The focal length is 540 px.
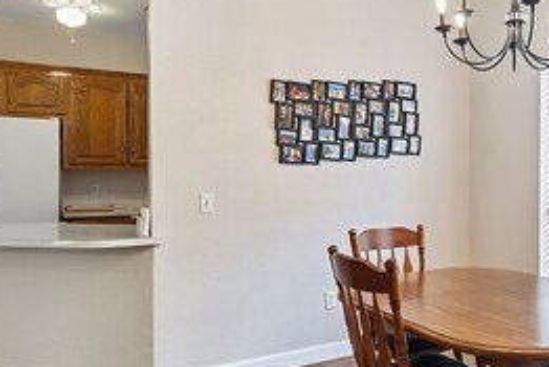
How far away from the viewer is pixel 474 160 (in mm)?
4164

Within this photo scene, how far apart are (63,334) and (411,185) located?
244 centimetres

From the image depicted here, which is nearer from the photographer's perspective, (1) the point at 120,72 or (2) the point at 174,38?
(2) the point at 174,38

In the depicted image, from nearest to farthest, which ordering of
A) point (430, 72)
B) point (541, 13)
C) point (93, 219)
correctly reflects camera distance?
point (541, 13), point (430, 72), point (93, 219)

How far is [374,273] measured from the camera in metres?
1.75

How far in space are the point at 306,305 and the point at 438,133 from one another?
5.48 ft

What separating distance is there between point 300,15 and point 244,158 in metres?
1.04

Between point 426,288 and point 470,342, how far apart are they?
30.3 inches

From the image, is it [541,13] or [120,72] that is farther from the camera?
[120,72]

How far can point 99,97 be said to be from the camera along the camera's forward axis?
19.3 ft

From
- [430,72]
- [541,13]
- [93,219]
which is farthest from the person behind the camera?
[93,219]

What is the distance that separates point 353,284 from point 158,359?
194 cm

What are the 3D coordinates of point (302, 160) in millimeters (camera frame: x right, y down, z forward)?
(231, -155, 3722)

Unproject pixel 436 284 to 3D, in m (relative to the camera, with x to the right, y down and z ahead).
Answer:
(0.76, 0.47, 2.41)

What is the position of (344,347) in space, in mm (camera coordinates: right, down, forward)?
(532, 1168, 3854)

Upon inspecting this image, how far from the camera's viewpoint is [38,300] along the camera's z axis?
3.74 meters

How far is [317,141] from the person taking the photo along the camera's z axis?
375 centimetres

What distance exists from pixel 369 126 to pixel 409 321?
2.24 m

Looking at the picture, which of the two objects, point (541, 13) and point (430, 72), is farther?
point (430, 72)

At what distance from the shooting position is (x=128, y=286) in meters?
3.52

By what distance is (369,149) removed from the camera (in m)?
3.89

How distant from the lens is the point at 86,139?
19.2 ft

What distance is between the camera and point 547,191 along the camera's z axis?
352 cm
